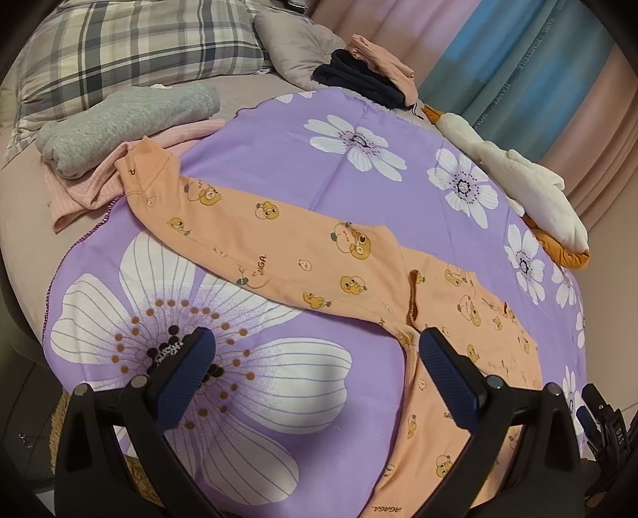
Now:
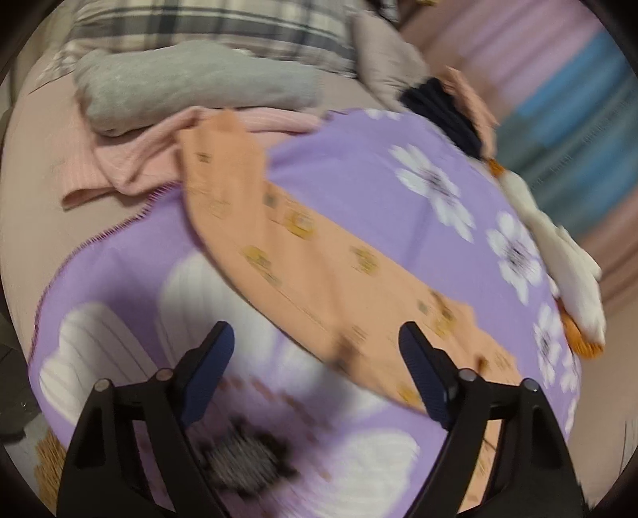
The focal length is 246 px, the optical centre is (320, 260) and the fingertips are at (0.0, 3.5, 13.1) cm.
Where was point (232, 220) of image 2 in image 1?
[159, 206]
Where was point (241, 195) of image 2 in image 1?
[164, 189]
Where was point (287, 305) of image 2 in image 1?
[201, 247]
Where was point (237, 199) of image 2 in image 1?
[162, 192]
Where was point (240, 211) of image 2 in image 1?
[164, 199]
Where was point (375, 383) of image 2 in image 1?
[282, 296]
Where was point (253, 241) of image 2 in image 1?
[175, 215]
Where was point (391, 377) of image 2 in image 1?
[297, 290]
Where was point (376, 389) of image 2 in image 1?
[283, 300]
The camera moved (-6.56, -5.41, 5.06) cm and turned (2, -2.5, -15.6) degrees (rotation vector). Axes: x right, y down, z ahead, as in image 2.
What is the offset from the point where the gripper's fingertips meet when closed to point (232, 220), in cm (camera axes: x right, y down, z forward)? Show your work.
Same point in image 1: (159, 206)
Lens distortion: too large to triangulate
Estimated depth ≈ 14.3 cm
Right of the camera ≈ -5.4 cm
Down from the camera ≈ -2.4 cm
From the fingertips = (right, down, depth) − fingertips = (-5.4, -2.4, 14.3) − (0.0, 3.5, 13.1) = (-5.4, -5.9, 1.2) cm
Between the fingers? no
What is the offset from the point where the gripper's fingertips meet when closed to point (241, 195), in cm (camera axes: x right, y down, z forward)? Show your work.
Same point in image 1: (164, 189)
Lens distortion: too large to triangulate
Estimated depth ≈ 15.5 cm
Right of the camera ≈ -5.3 cm
Down from the camera ≈ -4.4 cm
From the fingertips = (right, down, depth) − fingertips = (-5.3, -4.4, 15.5) − (0.0, 3.5, 13.1) = (-5.3, -7.9, 2.4) cm
Between the fingers? no
